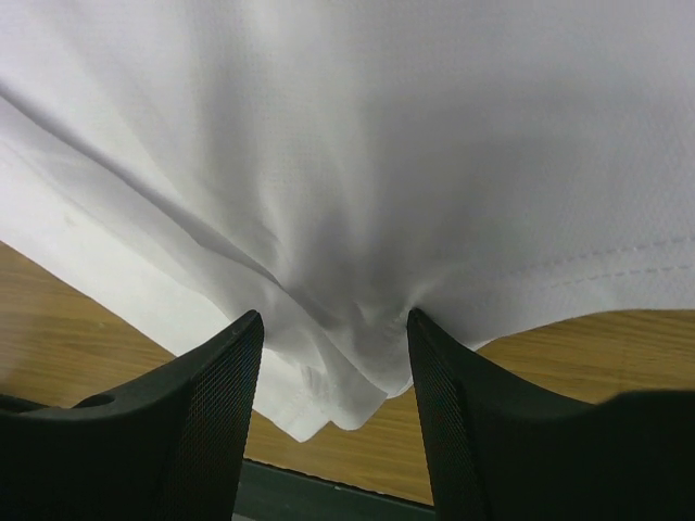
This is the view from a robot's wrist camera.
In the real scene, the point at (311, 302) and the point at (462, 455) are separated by 8.7 cm, point to point.
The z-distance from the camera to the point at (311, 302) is 15.6 cm.
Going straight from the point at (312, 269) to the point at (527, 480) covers 10.3 cm.
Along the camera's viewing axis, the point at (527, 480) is 5.6 cm out.
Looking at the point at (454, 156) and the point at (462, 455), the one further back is the point at (454, 156).
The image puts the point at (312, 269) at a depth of 14.8 cm.
